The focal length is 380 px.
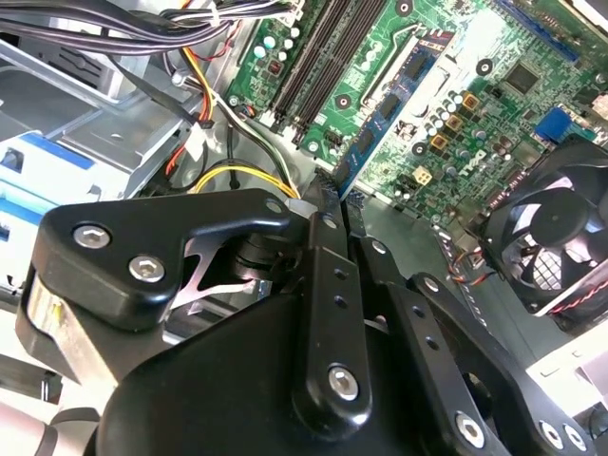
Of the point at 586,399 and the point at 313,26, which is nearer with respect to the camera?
the point at 313,26

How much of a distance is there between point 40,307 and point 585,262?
24.6cm

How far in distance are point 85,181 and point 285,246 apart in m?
0.105

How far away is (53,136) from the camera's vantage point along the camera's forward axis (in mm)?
162

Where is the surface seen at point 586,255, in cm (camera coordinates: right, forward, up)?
(15.8, 20.8, -1.6)

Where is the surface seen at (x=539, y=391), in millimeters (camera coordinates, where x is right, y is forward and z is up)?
(56, 88, -39)

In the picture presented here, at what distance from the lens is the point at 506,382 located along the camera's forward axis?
0.088 metres

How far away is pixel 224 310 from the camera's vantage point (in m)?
0.224

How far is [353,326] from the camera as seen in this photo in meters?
0.078

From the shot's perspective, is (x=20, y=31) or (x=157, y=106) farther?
(x=157, y=106)

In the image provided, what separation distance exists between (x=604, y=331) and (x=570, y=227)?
59 mm

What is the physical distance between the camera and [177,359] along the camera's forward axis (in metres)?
0.062

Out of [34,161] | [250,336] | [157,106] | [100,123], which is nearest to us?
[250,336]

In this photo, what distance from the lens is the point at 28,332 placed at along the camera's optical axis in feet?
0.264

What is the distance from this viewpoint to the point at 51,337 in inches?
3.12

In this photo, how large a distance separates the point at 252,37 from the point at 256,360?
0.257m

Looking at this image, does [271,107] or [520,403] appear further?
[271,107]

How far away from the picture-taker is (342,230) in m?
0.124

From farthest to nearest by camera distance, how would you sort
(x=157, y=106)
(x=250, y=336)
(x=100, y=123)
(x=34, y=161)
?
(x=157, y=106)
(x=100, y=123)
(x=34, y=161)
(x=250, y=336)

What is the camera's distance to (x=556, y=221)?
9.03 inches

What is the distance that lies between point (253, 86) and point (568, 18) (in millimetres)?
200

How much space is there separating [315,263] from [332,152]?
0.232m

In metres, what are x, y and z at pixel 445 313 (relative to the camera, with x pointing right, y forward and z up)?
(0.040, 0.106, -0.025)
